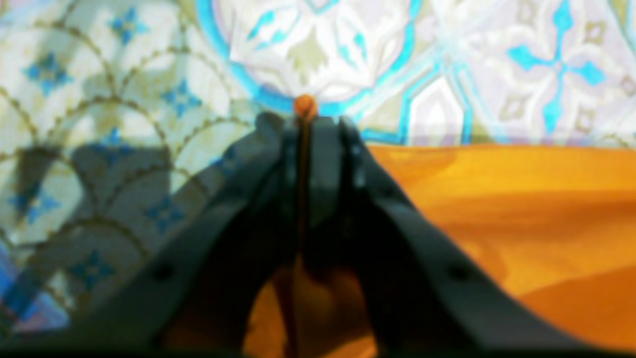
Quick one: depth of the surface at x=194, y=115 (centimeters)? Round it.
13 centimeters
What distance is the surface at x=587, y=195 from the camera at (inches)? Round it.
6 inches
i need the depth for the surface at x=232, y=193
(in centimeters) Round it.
9 centimeters
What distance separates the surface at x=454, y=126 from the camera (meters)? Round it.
0.15 meters
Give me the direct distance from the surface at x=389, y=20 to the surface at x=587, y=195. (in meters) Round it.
0.11 meters
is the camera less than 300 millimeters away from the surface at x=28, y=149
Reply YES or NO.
YES
